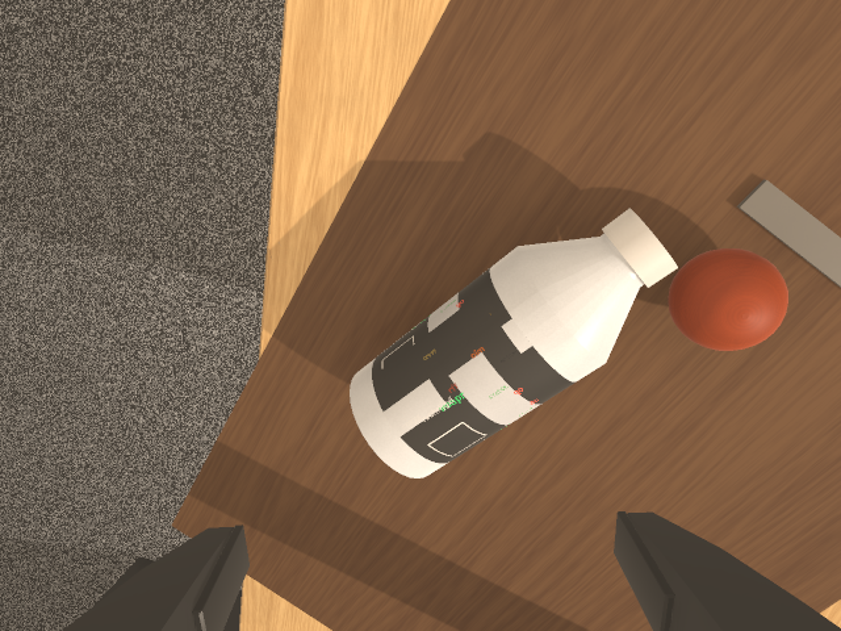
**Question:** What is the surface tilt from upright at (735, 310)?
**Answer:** 79°.

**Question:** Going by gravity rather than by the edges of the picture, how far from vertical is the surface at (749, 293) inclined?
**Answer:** 67°.

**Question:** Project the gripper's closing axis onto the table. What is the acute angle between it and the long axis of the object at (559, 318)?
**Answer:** 40°.

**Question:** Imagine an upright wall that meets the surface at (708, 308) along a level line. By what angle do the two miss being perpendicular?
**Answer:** 35°.

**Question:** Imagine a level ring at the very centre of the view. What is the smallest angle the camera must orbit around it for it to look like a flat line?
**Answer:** 68°.

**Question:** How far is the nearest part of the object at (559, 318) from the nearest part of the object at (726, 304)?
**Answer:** 0.8 centimeters.

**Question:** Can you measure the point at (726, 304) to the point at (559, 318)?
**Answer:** 6.6 centimeters.

